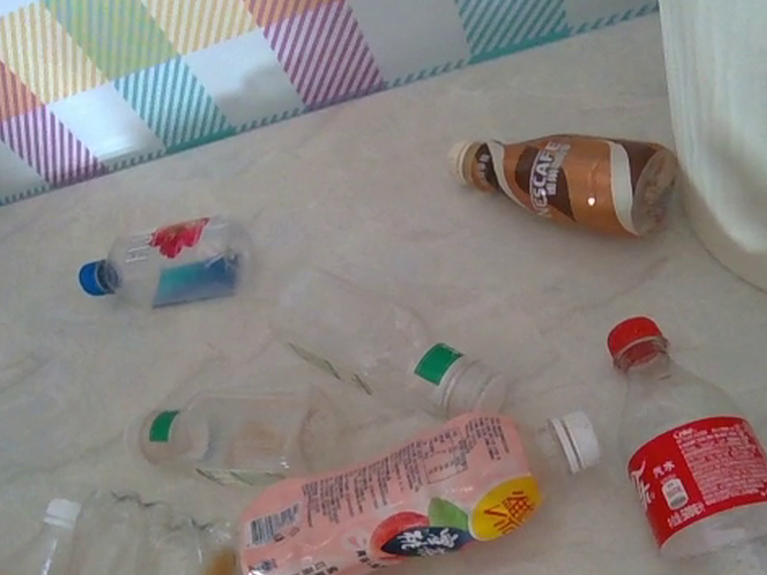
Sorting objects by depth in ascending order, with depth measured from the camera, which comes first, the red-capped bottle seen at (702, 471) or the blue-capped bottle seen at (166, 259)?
the red-capped bottle
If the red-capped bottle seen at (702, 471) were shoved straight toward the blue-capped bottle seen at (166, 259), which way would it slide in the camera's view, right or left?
left
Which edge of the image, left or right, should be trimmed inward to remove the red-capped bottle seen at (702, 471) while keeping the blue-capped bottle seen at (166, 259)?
right
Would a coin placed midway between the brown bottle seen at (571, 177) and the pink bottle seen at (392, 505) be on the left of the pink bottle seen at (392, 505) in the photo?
no
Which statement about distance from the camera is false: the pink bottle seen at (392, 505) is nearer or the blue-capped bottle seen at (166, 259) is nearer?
the blue-capped bottle is nearer
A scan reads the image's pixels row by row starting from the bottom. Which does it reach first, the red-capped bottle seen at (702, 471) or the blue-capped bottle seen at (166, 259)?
the red-capped bottle
